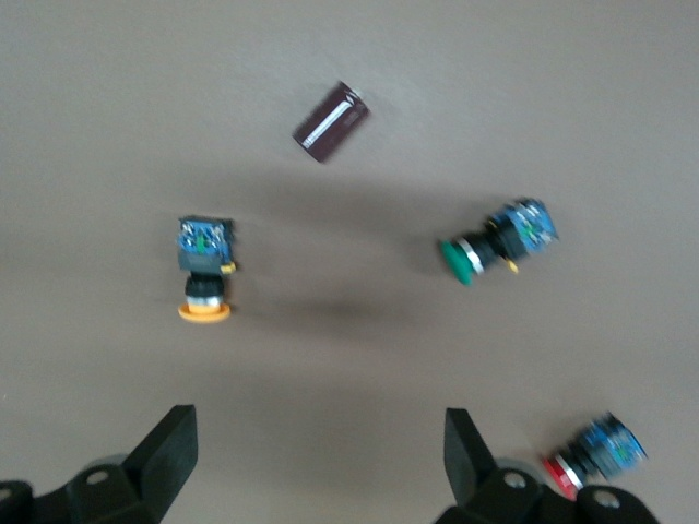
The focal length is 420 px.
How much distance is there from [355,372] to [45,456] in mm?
306

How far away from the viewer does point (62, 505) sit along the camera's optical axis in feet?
0.329

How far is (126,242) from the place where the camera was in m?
0.340

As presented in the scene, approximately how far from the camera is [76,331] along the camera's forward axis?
0.361m

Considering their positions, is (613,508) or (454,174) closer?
(613,508)

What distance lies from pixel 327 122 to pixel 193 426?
213 mm

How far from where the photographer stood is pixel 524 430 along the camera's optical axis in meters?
0.385

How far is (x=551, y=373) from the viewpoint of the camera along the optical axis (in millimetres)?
370

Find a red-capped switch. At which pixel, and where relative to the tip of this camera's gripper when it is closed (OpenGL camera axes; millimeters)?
(594, 457), offset (221, -109, -200)

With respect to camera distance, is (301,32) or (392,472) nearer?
(301,32)

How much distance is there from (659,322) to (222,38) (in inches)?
16.39

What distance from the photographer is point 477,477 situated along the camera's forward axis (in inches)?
4.45

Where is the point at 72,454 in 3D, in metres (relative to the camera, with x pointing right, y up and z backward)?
(-0.263, -0.180, -0.394)

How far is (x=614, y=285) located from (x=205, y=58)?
1.202 feet

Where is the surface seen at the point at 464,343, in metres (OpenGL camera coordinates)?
(0.096, -0.068, -0.362)

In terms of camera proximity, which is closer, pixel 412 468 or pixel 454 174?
pixel 454 174

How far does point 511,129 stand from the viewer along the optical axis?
315 mm

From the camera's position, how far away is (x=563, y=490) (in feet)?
1.248
